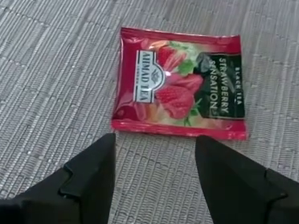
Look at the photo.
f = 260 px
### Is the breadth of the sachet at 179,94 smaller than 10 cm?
yes

